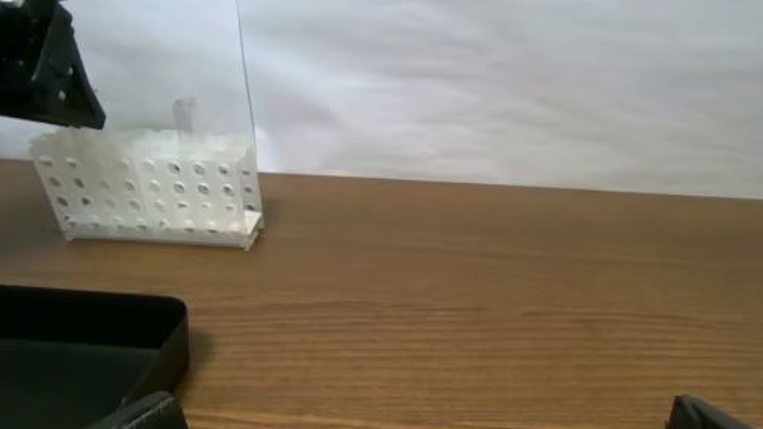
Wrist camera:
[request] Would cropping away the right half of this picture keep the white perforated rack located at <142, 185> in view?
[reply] yes
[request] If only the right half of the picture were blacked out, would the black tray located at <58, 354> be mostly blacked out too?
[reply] no
